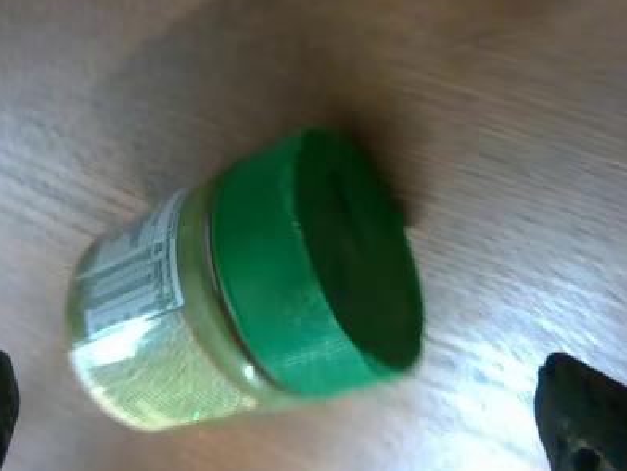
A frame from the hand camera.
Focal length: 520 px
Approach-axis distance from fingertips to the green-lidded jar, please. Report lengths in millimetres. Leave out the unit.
23
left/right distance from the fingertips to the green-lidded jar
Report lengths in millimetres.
left 6
